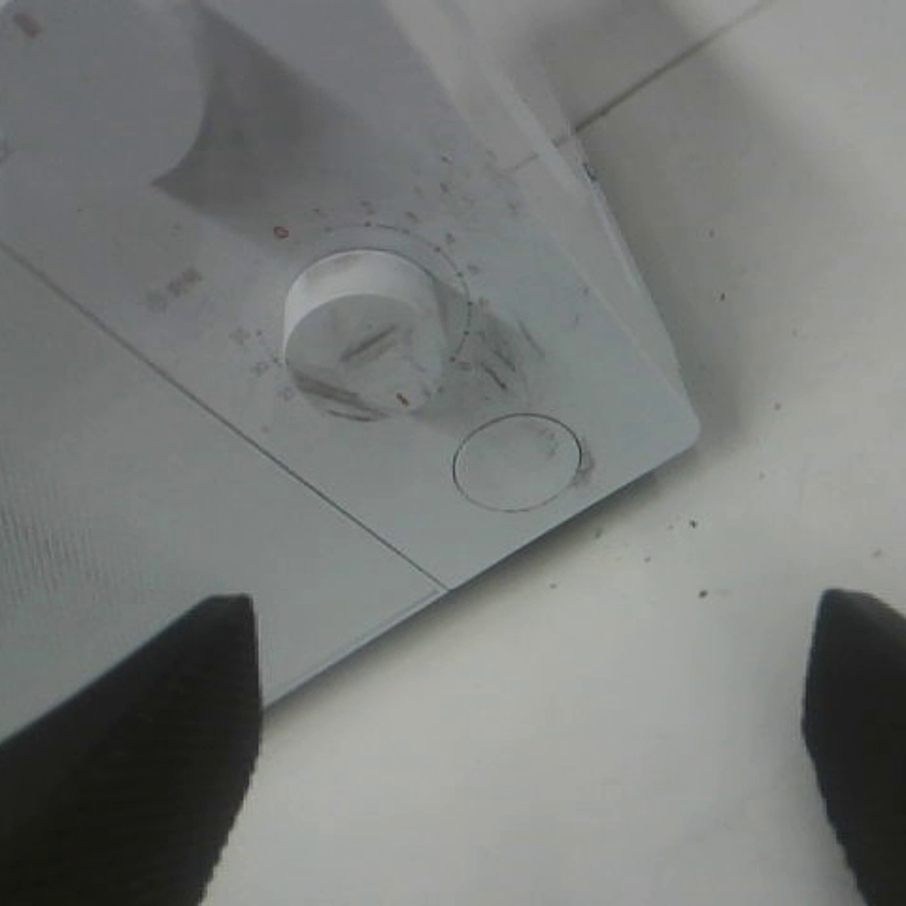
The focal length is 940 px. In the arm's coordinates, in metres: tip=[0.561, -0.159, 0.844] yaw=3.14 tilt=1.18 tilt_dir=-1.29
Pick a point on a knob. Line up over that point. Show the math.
Knob: pixel (365, 335)
Going straight down, the gripper lands at: (840, 879)
Error right in the image ≈ -0.045 m
Error up in the image ≈ 0.094 m
Image right, in the arm's axes = (cos(yaw), sin(yaw)) = (cos(3.14), sin(3.14)) = (-1.000, 0.002)
Image up, in the arm's axes = (-sin(yaw), cos(yaw)) = (-0.002, -1.000)
Move = error right · image right + error up · image up = -0.045 · (-1.000, 0.002) + 0.094 · (-0.002, -1.000) = (0.045, -0.094) m
Target = tip + move = (0.561, -0.159) + (0.045, -0.094) = (0.606, -0.253) m
Distance to move = √(0.045² + (-0.094)²) = 0.104 m
Lined up to begin with (within 0.02 m)? 0.104 ≥ 0.02, so no
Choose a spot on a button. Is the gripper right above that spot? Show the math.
Button: pixel (520, 463)
Going straight down, the gripper lands at: (840, 879)
Error right in the image ≈ -0.051 m
Error up in the image ≈ 0.106 m
Image right, in the arm's axes = (cos(yaw), sin(yaw)) = (cos(3.14), sin(3.14)) = (-1.000, 0.002)
Image up, in the arm's axes = (-sin(yaw), cos(yaw)) = (-0.002, -1.000)
Move = error right · image right + error up · image up = -0.051 · (-1.000, 0.002) + 0.106 · (-0.002, -1.000) = (0.051, -0.106) m
Target = tip + move = (0.561, -0.159) + (0.051, -0.106) = (0.612, -0.265) m
Distance to move = √(0.051² + (-0.106)²) = 0.118 m
Lined up (within 0.02 m)? 0.118 ≥ 0.02, so no
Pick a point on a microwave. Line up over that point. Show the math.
Microwave: pixel (97, 510)
Going straight down, the gripper lands at: (840, 879)
Error right in the image ≈ -0.142 m
Error up in the image ≈ 0.091 m
Image right, in the arm's axes = (cos(yaw), sin(yaw)) = (cos(3.14), sin(3.14)) = (-1.000, 0.002)
Image up, in the arm's axes = (-sin(yaw), cos(yaw)) = (-0.002, -1.000)
Move = error right · image right + error up · image up = -0.142 · (-1.000, 0.002) + 0.091 · (-0.002, -1.000) = (0.142, -0.091) m
Target = tip + move = (0.561, -0.159) + (0.142, -0.091) = (0.703, -0.250) m
Distance to move = √(0.142² + (-0.091)²) = 0.169 m
Lined up to begin with (within 0.02 m)? 0.169 ≥ 0.02, so no
